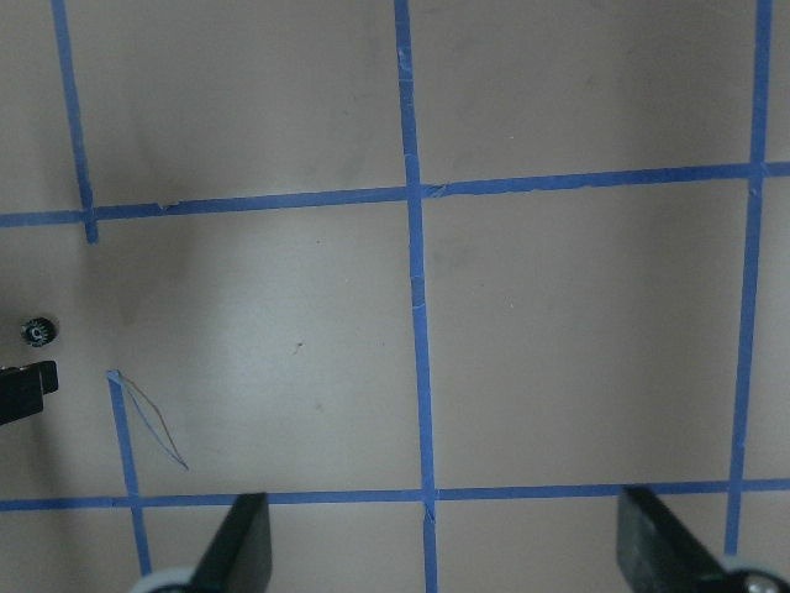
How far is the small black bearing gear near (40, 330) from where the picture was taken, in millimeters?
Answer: Measured from the camera, the small black bearing gear near (40, 330) is 445 mm away.
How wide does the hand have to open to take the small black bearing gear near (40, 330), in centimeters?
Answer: The physical width of the small black bearing gear near (40, 330) comes out to 2.3 cm.
